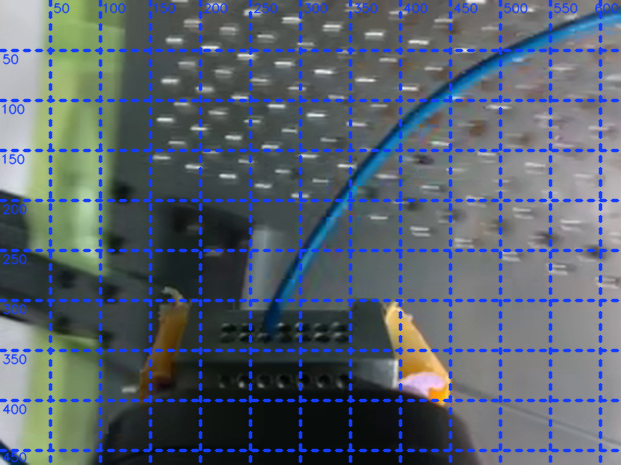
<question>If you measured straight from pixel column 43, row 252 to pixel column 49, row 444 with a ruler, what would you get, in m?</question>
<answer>0.126 m</answer>
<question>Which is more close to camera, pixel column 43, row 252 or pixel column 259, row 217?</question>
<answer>Pixel column 259, row 217</answer>
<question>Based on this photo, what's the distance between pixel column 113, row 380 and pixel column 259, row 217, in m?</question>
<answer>0.140 m</answer>
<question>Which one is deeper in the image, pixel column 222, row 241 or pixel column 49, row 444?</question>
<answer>Pixel column 49, row 444</answer>
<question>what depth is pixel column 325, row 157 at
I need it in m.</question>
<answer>0.285 m</answer>
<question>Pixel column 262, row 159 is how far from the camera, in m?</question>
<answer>0.294 m</answer>
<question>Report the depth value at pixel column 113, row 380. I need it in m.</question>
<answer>0.342 m</answer>
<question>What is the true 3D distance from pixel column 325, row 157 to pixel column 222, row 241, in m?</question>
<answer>0.069 m</answer>
